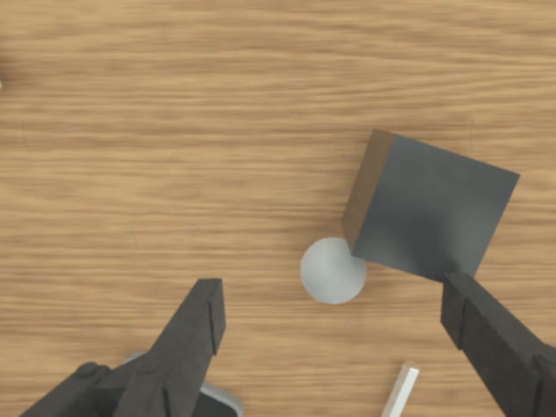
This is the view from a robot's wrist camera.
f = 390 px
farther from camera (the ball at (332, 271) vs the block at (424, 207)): ball
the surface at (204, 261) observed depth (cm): 21
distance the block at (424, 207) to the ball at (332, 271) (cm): 5
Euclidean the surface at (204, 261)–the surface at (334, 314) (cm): 8
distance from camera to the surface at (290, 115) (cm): 19
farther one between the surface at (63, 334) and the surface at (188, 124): surface at (63, 334)
